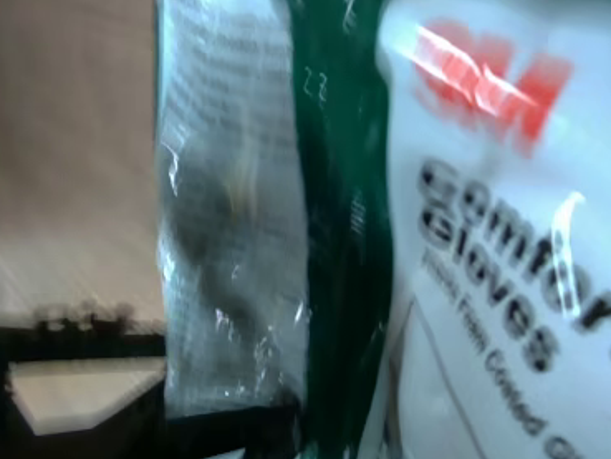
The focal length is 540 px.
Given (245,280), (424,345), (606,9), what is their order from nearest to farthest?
(606,9)
(424,345)
(245,280)

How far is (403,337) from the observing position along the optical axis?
98 millimetres

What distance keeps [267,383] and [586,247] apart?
0.279ft

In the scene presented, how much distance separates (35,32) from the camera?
200 millimetres

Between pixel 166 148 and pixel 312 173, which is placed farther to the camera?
pixel 166 148

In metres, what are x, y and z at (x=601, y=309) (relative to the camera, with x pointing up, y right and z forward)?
(-0.010, 0.039, 0.068)

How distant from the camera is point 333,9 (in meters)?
0.098

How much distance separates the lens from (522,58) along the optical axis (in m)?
0.073

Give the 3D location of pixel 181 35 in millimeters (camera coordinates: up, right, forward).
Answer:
(44, -28, 125)

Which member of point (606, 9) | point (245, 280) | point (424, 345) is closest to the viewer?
point (606, 9)

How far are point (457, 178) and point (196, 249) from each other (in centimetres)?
7.3

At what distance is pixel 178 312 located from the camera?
0.142 m

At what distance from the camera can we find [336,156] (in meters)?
0.100

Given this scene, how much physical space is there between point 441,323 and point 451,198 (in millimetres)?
22

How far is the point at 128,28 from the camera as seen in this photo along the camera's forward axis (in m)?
0.151

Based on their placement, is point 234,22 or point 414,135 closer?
point 414,135

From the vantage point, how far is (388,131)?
9.0 centimetres

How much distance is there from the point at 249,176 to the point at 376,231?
0.033m

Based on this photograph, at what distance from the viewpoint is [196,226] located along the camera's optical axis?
13.1cm

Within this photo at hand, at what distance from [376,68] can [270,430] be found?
3.16 inches

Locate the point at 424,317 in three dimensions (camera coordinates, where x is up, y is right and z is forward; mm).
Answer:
(-15, 21, 93)

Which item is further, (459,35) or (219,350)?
(219,350)

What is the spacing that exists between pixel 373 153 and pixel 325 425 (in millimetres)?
63
